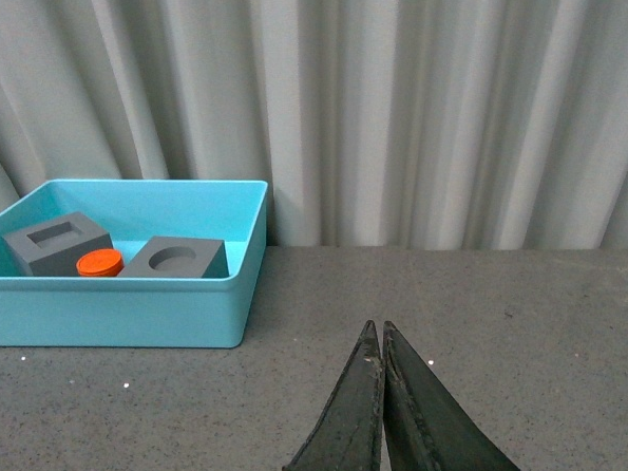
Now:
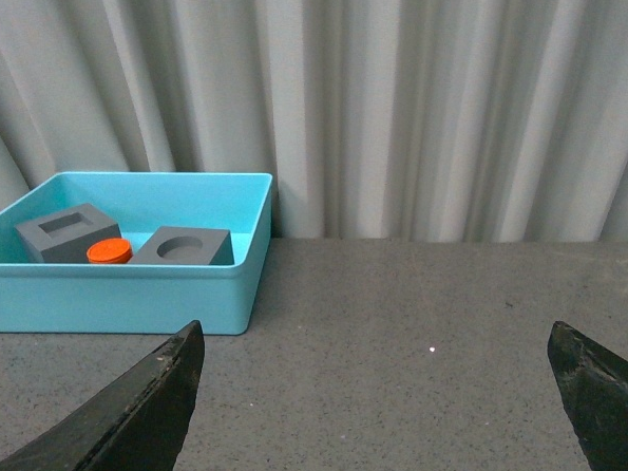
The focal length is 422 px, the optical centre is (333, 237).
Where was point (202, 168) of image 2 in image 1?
[195, 175]
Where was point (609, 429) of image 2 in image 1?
on the gripper
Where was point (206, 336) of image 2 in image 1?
[199, 349]
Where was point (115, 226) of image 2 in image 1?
[106, 236]
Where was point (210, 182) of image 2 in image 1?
[203, 189]
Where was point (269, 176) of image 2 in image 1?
[264, 183]
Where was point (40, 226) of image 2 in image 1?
[29, 236]
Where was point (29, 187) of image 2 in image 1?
[18, 195]
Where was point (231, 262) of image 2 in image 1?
[225, 274]
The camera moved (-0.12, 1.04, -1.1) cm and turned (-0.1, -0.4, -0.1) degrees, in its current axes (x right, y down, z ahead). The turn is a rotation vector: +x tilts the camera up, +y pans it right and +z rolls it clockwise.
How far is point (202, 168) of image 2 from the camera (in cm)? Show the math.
Match in image 1: (195, 175)
Lens distortion: small
With the camera's turn undone = (195, 175) rotated by (0.1, 0.4, 0.1) degrees = (198, 174)
Parallax in y = 174 − 168 = 6 px, too small to triangulate
Depth by eye ≈ 63.3 cm
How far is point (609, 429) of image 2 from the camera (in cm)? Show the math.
Match in image 1: it moves with the camera, so can't triangulate
Depth by eye ≈ 8.0 cm
